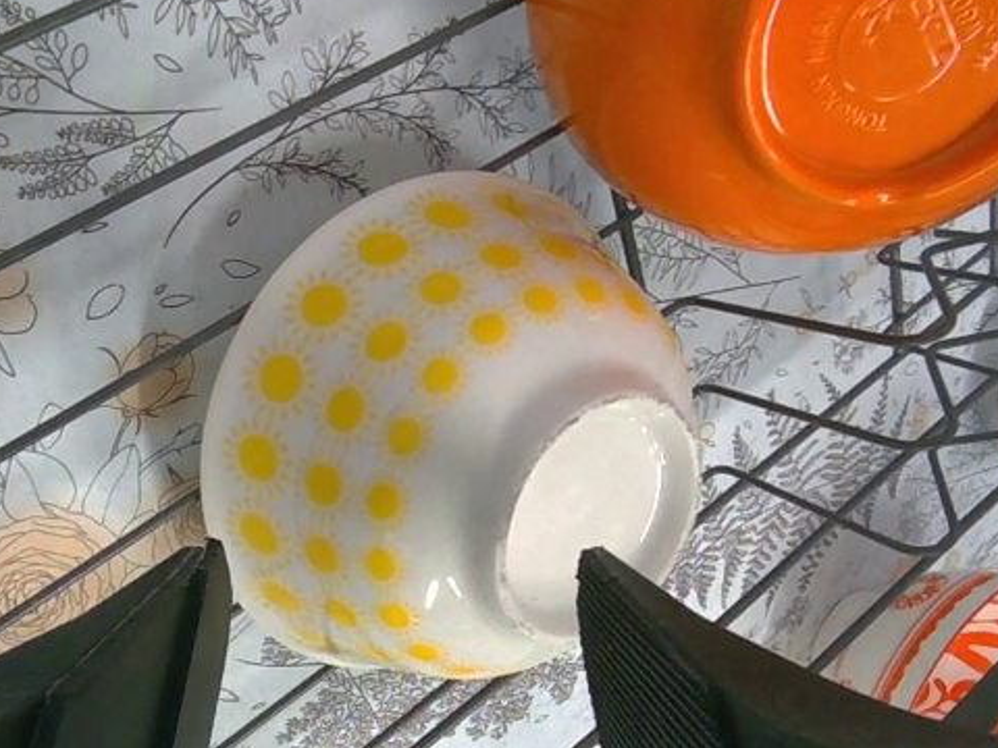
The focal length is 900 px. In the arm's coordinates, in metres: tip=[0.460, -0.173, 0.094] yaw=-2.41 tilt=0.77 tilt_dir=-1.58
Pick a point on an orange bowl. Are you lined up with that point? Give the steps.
Orange bowl: pixel (811, 86)
Going straight down, the gripper lands at: (352, 524)
Offset right in the image ≈ 0.070 m
Offset up in the image ≈ 0.075 m
Image right, in the arm's axes = (cos(yaw), sin(yaw)) = (cos(-2.41), sin(-2.41)) = (-0.744, -0.668)
Image up, in the arm's axes = (-sin(yaw), cos(yaw)) = (0.668, -0.744)
Move = offset right · image right + offset up · image up = 0.070 · (-0.744, -0.668) + 0.075 · (0.668, -0.744) = (-0.002, -0.103) m
Target = tip + move = (0.460, -0.173) + (-0.002, -0.103) = (0.458, -0.276) m
Length of the move = √((-0.002)² + (-0.103)²) = 0.103 m
Lined up (within 0.02 m)? 0.103 ≥ 0.02, so no
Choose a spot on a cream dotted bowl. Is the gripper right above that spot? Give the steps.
Cream dotted bowl: pixel (452, 429)
Going straight down, the gripper lands at: (352, 524)
Offset right in the image ≈ 0.016 m
Offset up in the image ≈ 0.018 m
Image right, in the arm's axes = (cos(yaw), sin(yaw)) = (cos(-2.41), sin(-2.41)) = (-0.744, -0.668)
Image up, in the arm's axes = (-sin(yaw), cos(yaw)) = (0.668, -0.744)
Move = offset right · image right + offset up · image up = 0.016 · (-0.744, -0.668) + 0.018 · (0.668, -0.744) = (0.000, -0.024) m
Target = tip + move = (0.460, -0.173) + (0.000, -0.024) = (0.460, -0.197) m
Length of the move = √(0.000² + (-0.024)²) = 0.024 m
Lined up (within 0.02 m)? 0.024 ≥ 0.02, so no
